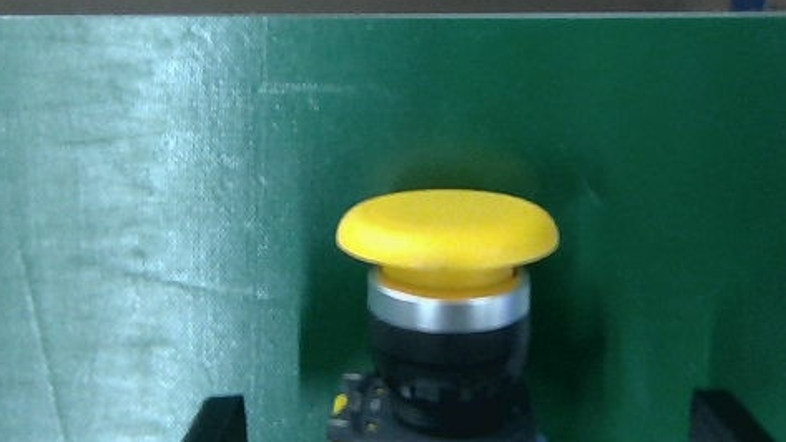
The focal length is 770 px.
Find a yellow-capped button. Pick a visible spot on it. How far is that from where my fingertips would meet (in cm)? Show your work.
Where the fingertips would meet: at (464, 414), depth ≈ 16.0 cm
Yellow-capped button: at (442, 243), depth ≈ 14.0 cm
Ahead = object depth - fingertip depth = 14.0 - 16.0 = -2.0 cm
Right of the fingertips ≈ -0.5 cm
Down from the fingertips ≈ -3.8 cm
Total distance = sqrt(ahead^2 + right^2 + down^2) = sqrt((-2.0)^2 + (-0.5)^2 + (-3.8)^2) = 4.3 cm
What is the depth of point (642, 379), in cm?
16.1
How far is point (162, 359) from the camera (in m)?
0.169
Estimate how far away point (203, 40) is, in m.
0.162
